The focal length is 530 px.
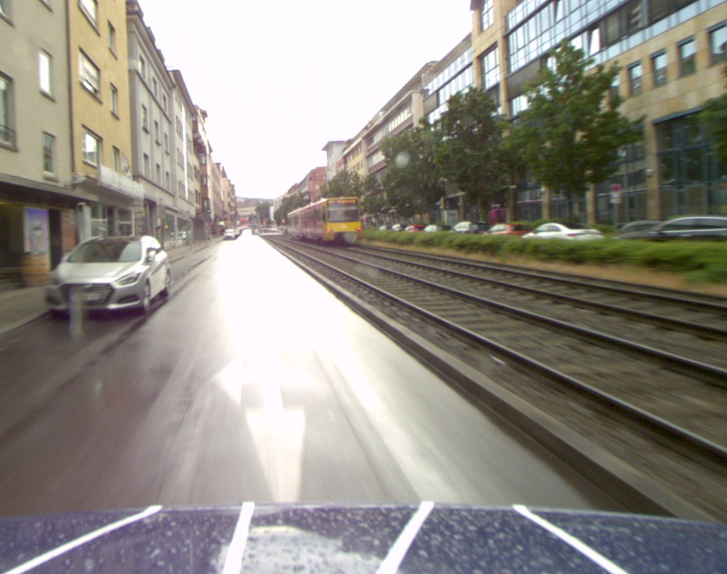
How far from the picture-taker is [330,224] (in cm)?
3703

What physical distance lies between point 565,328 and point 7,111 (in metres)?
13.9

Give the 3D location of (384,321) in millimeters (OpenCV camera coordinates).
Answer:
(222, 574, 9536)

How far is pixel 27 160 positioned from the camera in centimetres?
1300

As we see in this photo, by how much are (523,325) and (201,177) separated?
62.4m

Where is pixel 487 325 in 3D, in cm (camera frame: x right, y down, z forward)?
(200, 65, 1015)

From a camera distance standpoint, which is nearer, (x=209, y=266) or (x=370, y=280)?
(x=370, y=280)

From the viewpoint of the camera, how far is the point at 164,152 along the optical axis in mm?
35409

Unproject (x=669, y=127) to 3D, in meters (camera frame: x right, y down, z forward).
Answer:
(14.62, -8.10, 29.81)

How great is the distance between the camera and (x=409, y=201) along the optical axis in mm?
59727

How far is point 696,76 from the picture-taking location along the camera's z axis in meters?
27.0

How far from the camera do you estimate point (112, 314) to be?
335 inches

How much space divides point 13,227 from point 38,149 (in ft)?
8.52

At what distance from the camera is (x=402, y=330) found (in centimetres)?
911

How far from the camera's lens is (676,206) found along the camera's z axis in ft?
96.0

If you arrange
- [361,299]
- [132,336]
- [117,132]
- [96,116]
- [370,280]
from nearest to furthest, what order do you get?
[132,336], [361,299], [370,280], [96,116], [117,132]

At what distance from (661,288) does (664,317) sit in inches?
79.2

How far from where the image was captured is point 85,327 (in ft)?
27.8

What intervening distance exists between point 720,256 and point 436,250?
1469cm

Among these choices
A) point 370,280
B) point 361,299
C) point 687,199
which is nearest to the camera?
point 361,299

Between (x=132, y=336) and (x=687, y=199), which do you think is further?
(x=687, y=199)

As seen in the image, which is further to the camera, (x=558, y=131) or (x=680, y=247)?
(x=558, y=131)

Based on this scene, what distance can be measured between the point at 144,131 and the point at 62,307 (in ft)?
79.8
